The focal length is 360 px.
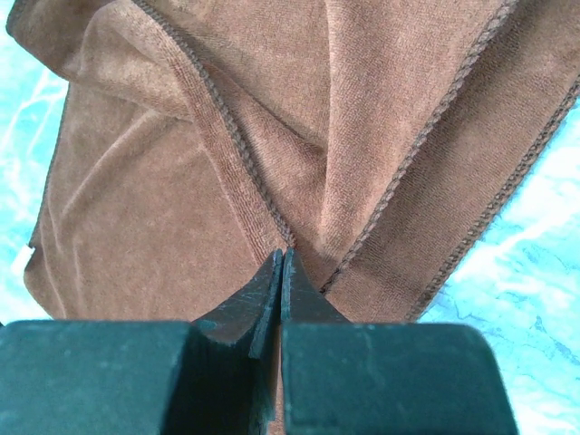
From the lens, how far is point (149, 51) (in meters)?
0.21

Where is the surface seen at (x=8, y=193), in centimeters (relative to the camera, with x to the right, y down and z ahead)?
(-26.1, -2.0, 31.8)

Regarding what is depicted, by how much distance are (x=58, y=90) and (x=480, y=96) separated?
0.956 feet

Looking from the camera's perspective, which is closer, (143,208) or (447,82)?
(447,82)

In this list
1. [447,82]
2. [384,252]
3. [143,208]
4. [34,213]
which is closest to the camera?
[447,82]

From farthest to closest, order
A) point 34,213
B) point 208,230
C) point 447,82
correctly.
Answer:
point 34,213 > point 208,230 > point 447,82

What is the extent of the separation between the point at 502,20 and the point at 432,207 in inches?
3.16

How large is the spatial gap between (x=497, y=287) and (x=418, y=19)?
0.13 meters

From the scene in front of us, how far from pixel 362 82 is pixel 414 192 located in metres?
0.06

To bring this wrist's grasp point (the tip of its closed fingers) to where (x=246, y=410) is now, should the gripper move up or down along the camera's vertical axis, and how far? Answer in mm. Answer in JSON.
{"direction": "down", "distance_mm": 17}

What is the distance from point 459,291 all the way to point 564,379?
57 millimetres

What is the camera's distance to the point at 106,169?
0.26m

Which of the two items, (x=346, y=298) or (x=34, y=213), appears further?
(x=34, y=213)

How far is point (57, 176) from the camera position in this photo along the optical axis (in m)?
0.28

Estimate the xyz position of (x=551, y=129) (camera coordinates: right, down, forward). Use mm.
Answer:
(105, -36, 145)

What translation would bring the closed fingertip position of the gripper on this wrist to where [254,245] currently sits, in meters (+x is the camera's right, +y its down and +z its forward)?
(-0.017, -0.003, 0.038)

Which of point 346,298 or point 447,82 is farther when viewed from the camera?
point 346,298

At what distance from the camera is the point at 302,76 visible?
185mm

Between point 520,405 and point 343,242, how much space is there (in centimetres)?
11.4

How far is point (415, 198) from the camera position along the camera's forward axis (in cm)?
17.0

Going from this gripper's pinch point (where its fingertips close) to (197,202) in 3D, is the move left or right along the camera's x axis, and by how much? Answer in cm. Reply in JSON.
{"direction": "left", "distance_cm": 5.8}

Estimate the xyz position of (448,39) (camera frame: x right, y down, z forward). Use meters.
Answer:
(0.063, -0.074, 0.148)

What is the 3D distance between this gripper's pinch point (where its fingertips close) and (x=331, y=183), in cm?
4.4

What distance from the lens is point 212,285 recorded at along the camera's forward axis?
0.23 meters

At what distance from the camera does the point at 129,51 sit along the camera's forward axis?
224mm

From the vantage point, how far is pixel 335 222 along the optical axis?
167 mm

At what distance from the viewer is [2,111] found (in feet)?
1.00
